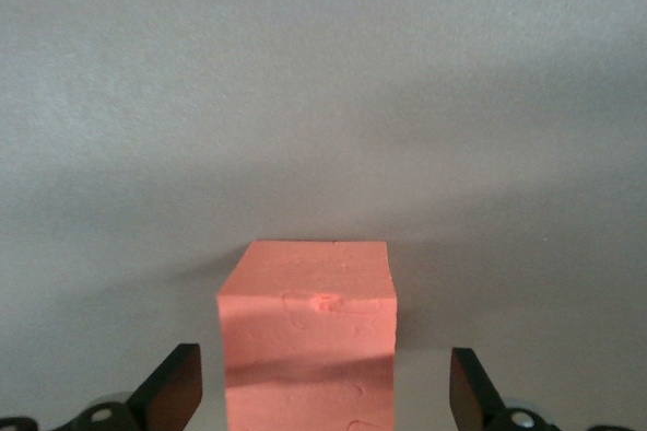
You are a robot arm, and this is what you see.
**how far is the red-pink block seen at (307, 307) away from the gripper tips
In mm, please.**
Approximately 39 mm.

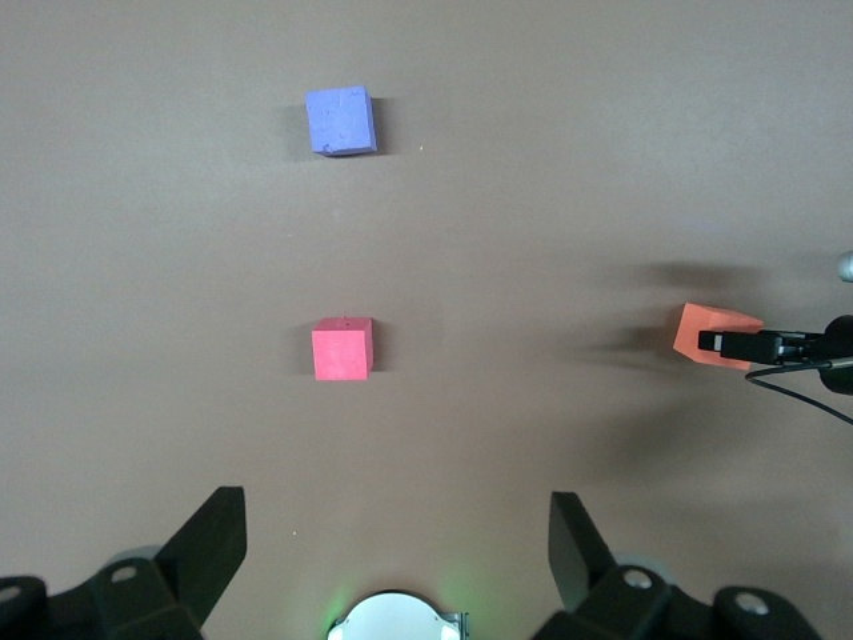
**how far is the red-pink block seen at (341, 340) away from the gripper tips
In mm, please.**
Approximately 428 mm.

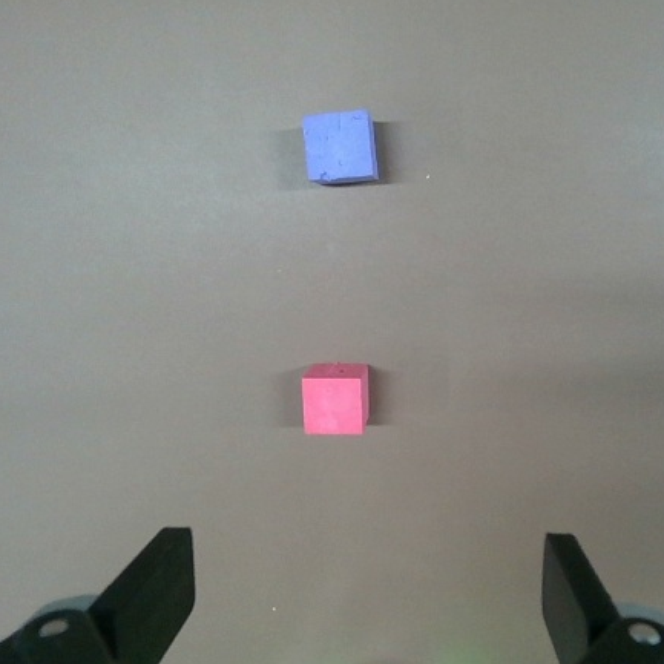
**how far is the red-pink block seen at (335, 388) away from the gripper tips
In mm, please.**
Approximately 434 mm.

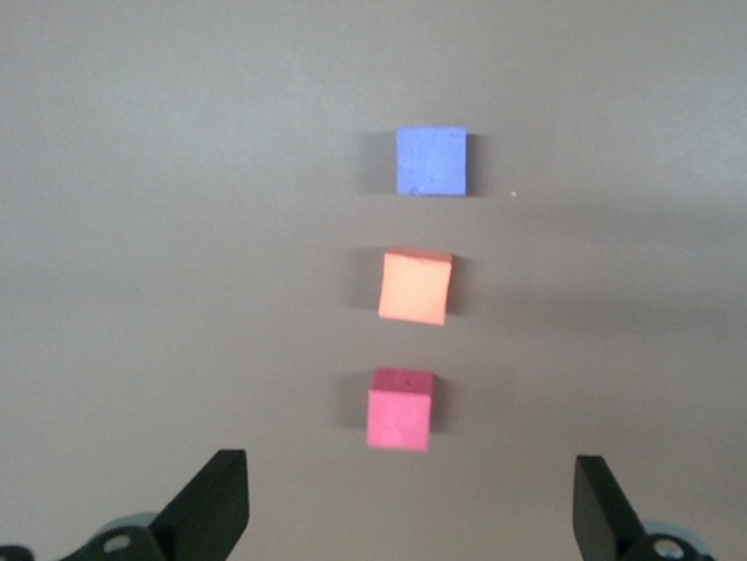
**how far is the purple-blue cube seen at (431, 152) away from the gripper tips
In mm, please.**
Approximately 370 mm.

